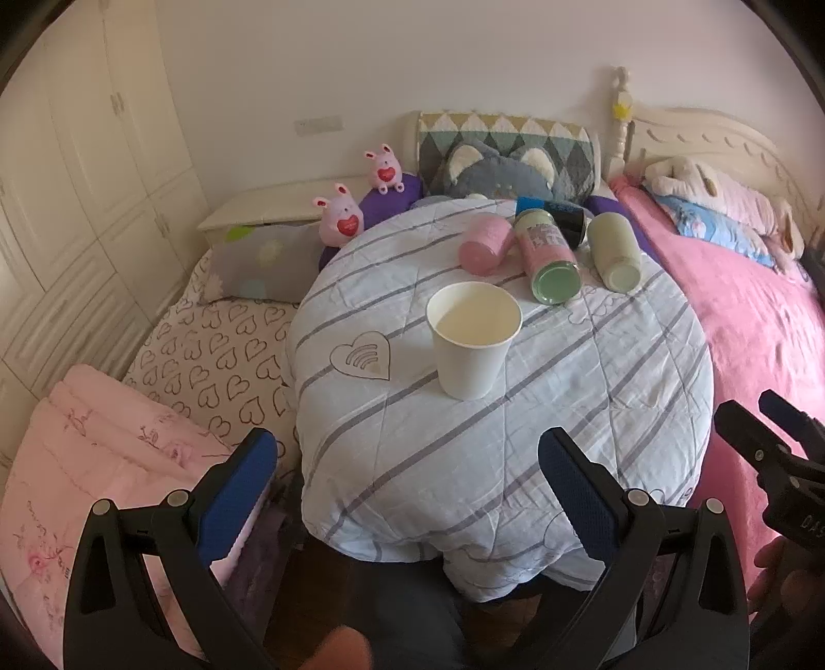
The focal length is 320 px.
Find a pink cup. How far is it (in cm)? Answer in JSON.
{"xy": [483, 250], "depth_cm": 37.3}
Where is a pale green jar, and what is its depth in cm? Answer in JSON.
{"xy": [616, 253], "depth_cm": 33.5}
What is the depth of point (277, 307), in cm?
105.9
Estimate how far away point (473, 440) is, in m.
0.255
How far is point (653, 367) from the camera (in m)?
0.274
